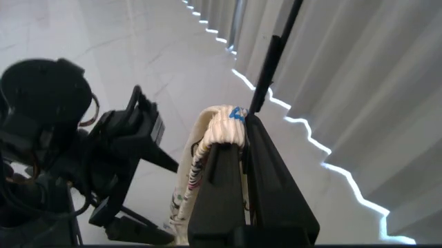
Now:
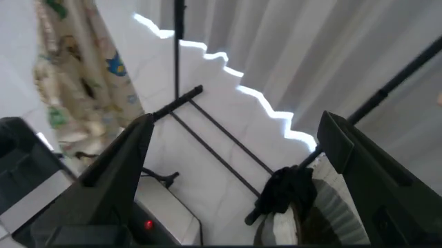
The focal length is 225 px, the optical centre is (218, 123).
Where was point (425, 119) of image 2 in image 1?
out of view
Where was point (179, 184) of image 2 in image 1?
out of view
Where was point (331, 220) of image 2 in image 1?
out of view
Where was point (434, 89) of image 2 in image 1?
out of view
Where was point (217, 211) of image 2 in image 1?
out of view
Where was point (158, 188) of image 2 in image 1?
out of view
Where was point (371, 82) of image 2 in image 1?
out of view
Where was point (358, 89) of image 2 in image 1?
out of view
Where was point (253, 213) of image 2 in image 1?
out of view
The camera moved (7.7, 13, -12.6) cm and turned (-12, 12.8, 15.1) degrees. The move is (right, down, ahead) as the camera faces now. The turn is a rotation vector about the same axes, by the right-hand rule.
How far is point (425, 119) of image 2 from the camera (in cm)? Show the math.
Same point in image 1: out of view, so can't triangulate
Estimated depth: about 86.2 cm
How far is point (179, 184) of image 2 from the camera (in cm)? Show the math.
Same point in image 1: out of view, so can't triangulate
Estimated depth: about 106.1 cm
